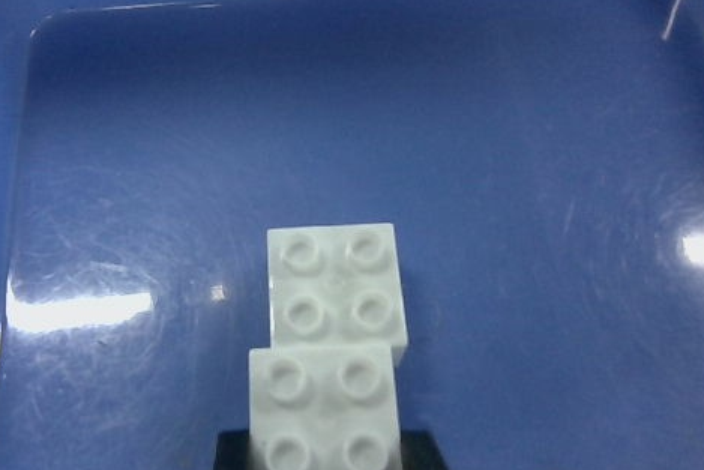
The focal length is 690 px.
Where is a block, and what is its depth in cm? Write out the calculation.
Pixel: (324, 427)
Opposite edges: (249, 425), (396, 419)
Span in the image = sqrt((396 - 249)**2 + (425 - 419)**2) = 147 px
Actual span ~ 3.1 cm
Depth = focal length * actual span / span in the image = 690 * 3.1 / 147 = 14.6 cm
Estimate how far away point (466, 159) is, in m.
0.21
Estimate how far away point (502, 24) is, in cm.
22.8
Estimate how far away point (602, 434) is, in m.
0.17
